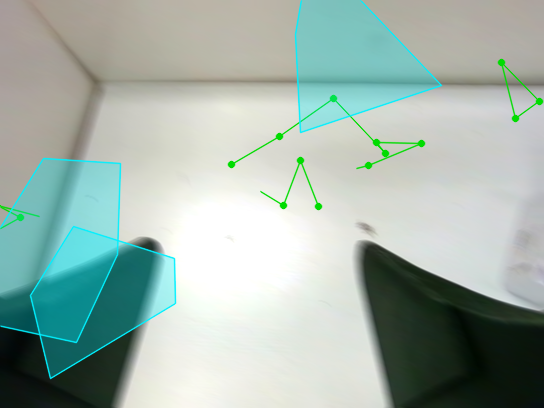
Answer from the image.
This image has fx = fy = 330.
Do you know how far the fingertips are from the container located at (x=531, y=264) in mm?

400 millimeters

